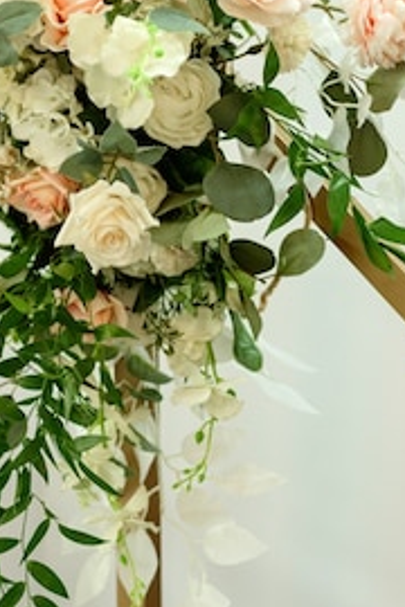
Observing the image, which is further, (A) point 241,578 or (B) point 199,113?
(A) point 241,578

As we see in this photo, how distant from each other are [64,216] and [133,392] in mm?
172

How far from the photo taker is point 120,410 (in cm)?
121

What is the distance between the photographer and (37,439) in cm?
115

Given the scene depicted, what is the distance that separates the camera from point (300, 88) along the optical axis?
1615mm

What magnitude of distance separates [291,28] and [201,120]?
0.09 meters

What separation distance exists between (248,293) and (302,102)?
0.52m

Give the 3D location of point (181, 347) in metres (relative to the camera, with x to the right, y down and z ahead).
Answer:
(-0.02, 0.03, 1.17)

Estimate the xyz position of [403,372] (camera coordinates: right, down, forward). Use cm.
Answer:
(21, 7, 163)

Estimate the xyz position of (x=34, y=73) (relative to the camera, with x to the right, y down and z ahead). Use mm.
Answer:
(-122, -168, 1109)

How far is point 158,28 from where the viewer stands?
3.40 feet

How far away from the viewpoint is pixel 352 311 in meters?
1.66

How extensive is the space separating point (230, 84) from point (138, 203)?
13cm

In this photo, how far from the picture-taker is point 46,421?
114 cm

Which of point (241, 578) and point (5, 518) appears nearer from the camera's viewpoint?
point (5, 518)

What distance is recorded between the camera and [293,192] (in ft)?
3.61

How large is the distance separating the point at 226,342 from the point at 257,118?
18cm

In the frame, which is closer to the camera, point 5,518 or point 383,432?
point 5,518

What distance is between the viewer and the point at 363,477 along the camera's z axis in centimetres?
167

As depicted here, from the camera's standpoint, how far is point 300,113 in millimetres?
1134

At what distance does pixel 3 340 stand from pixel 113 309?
10cm
